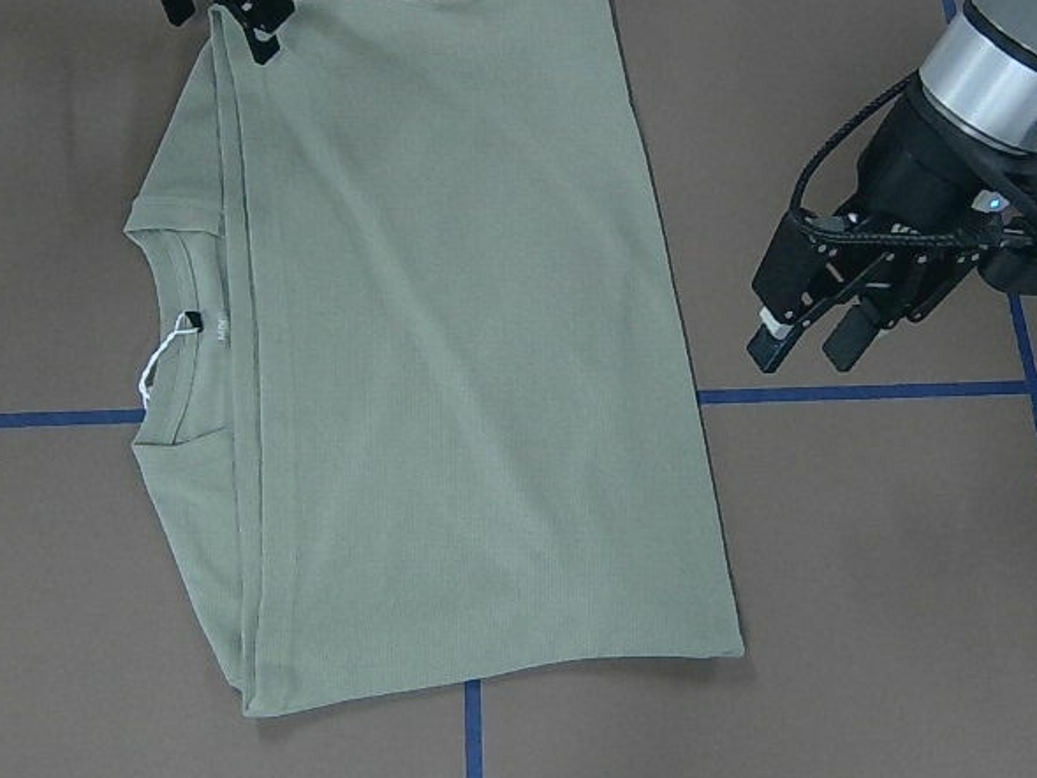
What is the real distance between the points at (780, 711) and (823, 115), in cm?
44.0
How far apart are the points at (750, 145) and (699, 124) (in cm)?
4.2
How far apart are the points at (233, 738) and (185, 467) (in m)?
0.171
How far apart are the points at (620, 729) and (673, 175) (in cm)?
39.1
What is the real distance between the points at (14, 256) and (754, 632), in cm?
57.1
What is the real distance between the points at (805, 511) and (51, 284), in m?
0.543
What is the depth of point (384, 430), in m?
0.816
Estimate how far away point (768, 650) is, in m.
0.777
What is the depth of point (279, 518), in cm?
79.1
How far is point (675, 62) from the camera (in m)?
0.957
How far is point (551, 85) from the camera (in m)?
0.902
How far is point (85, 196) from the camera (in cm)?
88.5
